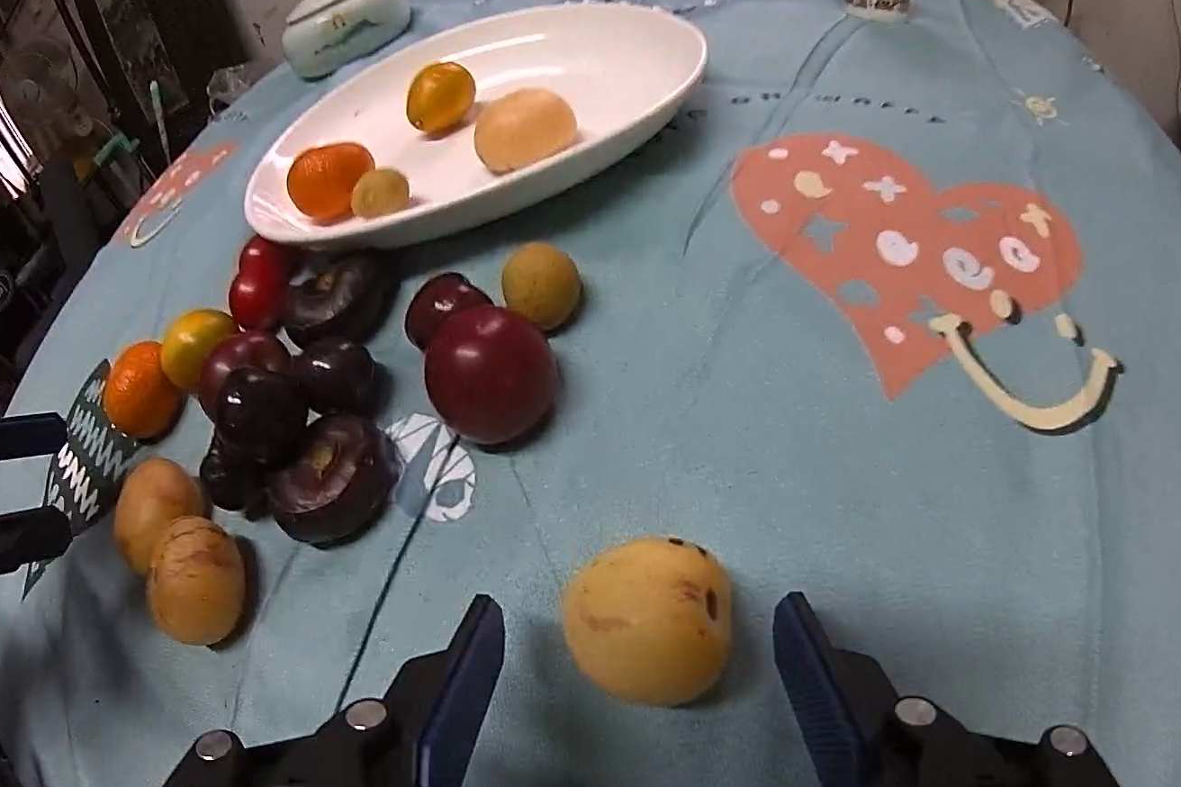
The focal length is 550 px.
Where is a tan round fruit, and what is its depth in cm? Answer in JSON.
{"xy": [646, 610], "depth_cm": 10.3}
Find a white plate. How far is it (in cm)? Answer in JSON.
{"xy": [626, 65], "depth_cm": 25.1}
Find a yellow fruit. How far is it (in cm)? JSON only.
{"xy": [541, 284], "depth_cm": 16.5}
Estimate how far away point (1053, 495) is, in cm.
13.3
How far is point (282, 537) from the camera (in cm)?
15.6
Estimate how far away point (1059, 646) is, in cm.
11.4
